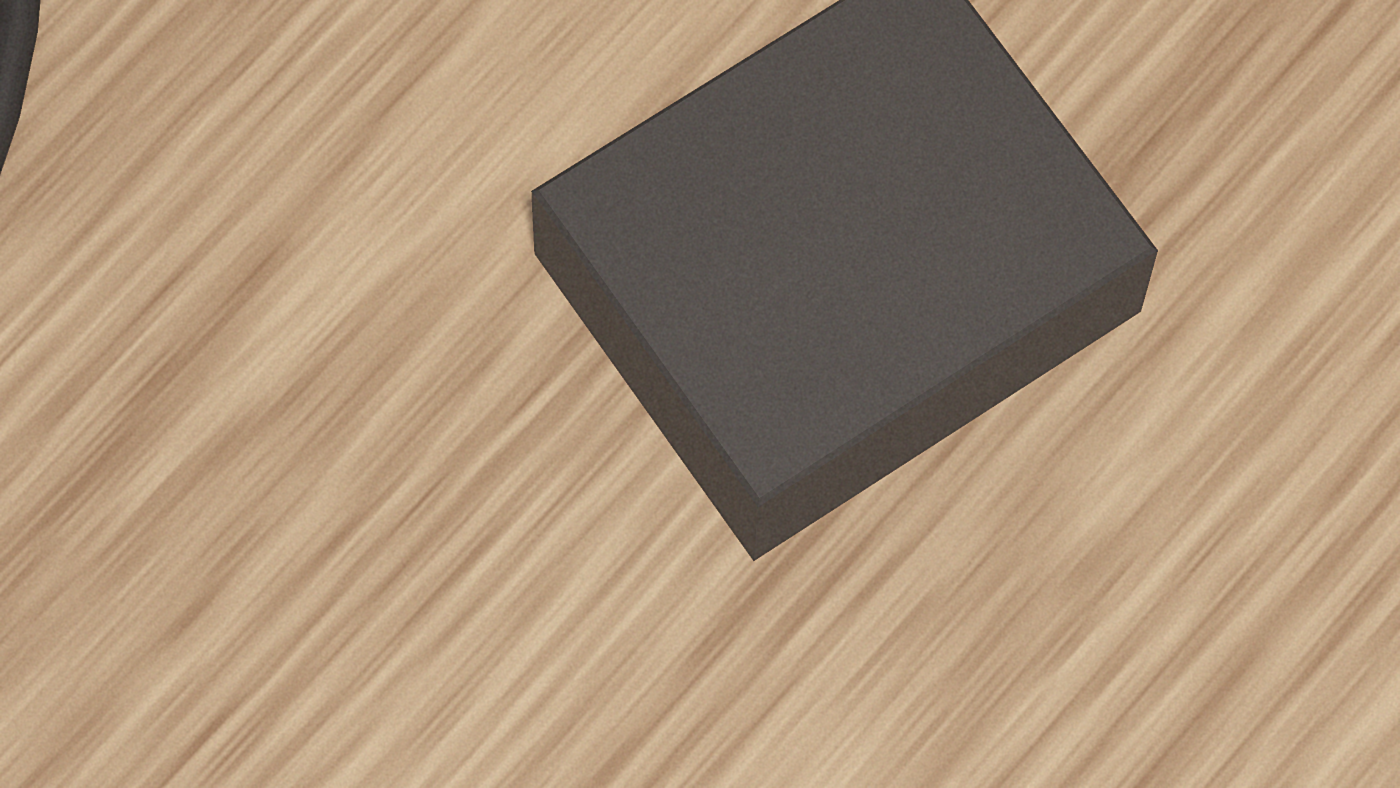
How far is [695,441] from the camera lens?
0.716m

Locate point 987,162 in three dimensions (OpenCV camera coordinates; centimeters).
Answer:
(4.2, -3.4, 72.1)

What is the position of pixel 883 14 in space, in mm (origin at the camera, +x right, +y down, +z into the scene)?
(27, -56, 729)

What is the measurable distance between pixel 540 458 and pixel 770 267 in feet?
0.156

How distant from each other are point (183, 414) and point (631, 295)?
0.238ft

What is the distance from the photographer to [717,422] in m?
0.707

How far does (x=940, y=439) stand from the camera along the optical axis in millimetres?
734

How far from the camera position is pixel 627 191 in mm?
719

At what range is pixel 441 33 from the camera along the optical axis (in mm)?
757

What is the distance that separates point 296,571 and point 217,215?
0.058 metres

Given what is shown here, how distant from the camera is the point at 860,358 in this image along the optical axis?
2.332ft

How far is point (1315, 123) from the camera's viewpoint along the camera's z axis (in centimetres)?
75.3

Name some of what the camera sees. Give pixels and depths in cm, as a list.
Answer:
- box (840,255): 71.6 cm

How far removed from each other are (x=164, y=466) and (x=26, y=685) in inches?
1.53

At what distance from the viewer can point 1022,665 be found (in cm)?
72.4
